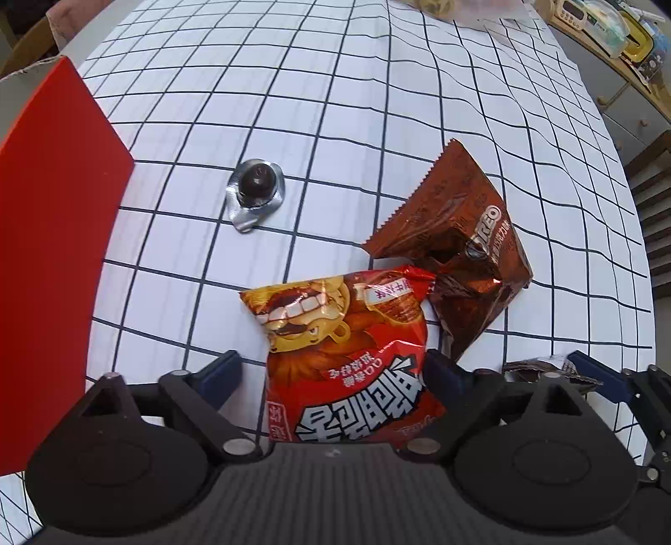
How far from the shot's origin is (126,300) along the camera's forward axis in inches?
6.26

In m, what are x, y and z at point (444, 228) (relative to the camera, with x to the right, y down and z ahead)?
(0.049, -0.022, 0.130)

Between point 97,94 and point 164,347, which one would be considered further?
point 97,94

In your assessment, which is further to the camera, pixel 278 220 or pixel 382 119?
pixel 382 119

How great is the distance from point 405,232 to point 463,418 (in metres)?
0.092

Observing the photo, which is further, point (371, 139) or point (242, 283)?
point (371, 139)

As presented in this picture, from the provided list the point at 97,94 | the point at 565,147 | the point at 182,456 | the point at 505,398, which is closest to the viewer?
the point at 182,456

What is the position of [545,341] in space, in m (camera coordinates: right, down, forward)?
(0.148, 0.043, 0.177)

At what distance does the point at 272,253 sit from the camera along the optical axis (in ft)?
0.577

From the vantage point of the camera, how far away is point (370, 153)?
201mm

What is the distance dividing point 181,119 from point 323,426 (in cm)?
22.9

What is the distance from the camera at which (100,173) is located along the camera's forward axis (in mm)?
145

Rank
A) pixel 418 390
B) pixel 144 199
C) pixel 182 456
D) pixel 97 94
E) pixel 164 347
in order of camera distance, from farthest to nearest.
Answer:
pixel 97 94
pixel 144 199
pixel 164 347
pixel 418 390
pixel 182 456

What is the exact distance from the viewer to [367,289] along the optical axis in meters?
0.142

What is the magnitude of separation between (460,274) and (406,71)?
205mm

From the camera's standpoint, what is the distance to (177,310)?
6.37 inches

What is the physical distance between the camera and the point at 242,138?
196 mm

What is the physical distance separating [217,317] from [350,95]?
19.0cm

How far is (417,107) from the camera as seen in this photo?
0.219 metres

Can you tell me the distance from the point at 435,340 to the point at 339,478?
132 millimetres

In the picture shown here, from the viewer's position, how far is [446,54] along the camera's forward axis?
25.0cm

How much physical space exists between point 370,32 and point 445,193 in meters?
0.232

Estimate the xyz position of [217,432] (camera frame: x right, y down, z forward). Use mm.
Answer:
(-27, 36, 65)
